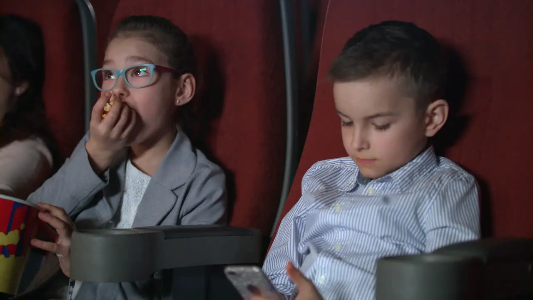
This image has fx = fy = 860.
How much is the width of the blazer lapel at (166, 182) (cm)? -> 6 centimetres
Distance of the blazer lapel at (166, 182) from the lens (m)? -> 1.36 metres
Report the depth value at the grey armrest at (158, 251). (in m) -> 1.07 metres
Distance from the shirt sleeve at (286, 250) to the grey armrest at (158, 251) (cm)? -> 24 centimetres
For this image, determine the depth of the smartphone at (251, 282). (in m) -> 0.99 metres
